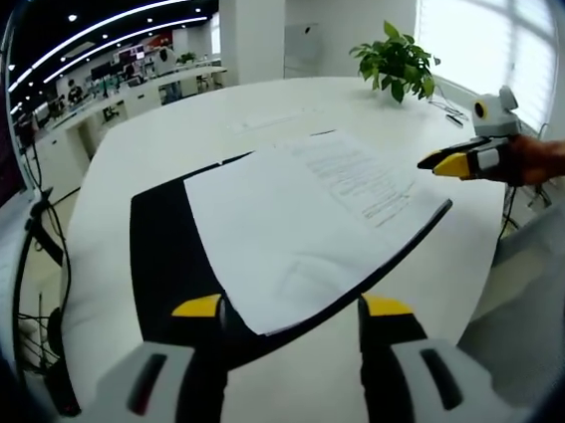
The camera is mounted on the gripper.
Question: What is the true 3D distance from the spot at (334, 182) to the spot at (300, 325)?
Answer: 21.7 cm

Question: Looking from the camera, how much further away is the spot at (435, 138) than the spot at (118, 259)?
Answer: 26.8 cm

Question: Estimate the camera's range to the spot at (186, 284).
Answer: 21.0 cm

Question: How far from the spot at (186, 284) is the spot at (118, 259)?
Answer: 12.8 cm

